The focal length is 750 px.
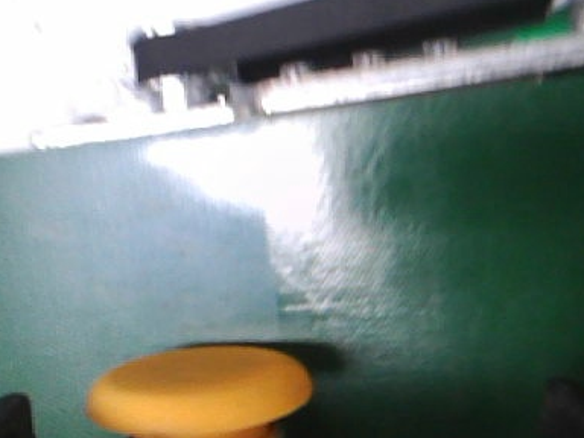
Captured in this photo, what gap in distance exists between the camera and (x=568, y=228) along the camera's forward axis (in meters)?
0.14

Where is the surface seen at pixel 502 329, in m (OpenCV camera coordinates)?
(0.040, 0.021, 0.142)

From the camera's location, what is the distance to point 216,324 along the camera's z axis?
15.2cm

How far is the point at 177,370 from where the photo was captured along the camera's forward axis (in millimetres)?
135

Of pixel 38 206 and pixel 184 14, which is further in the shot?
pixel 184 14

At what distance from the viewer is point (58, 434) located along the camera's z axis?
15.8 cm

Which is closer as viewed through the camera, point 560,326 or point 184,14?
point 560,326

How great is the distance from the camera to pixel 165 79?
0.535ft

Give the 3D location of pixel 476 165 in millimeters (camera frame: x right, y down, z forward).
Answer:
(35, -10, 143)

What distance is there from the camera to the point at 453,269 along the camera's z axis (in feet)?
0.47

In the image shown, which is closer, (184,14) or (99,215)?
(99,215)

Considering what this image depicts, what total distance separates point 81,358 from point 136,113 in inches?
2.08

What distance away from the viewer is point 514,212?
5.57 inches

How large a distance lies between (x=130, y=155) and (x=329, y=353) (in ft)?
0.19

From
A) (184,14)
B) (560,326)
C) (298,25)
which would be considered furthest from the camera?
(184,14)

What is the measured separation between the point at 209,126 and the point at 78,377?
0.196ft

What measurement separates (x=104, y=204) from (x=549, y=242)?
8.9cm

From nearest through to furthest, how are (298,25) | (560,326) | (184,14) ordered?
(560,326) → (298,25) → (184,14)

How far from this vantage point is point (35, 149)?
0.16m

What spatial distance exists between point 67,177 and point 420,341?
0.08 m

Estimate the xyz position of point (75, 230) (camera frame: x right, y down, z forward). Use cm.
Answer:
(-4.6, 0.2, 15.7)

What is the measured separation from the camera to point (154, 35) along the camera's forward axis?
0.554 feet
